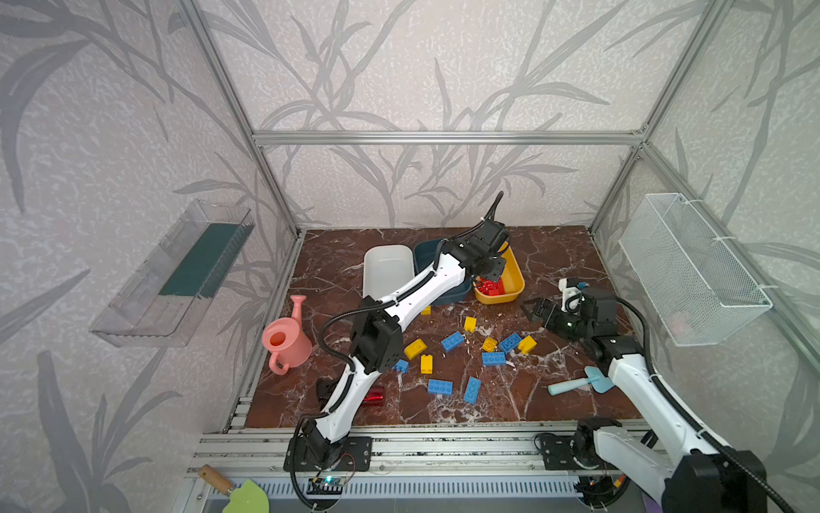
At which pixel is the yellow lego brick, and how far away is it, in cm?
(426, 362), 86.9 cm
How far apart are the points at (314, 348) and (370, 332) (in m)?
0.427
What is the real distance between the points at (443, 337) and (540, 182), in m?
0.642
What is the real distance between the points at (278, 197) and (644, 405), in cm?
115.6
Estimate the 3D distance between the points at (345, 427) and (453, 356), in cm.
37.4
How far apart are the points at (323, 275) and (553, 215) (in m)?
0.901
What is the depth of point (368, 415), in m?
0.812
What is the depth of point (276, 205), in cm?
113.1
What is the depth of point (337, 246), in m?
1.184
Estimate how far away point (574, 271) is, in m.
1.109
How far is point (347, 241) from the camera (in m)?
1.200
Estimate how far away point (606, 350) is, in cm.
58.3
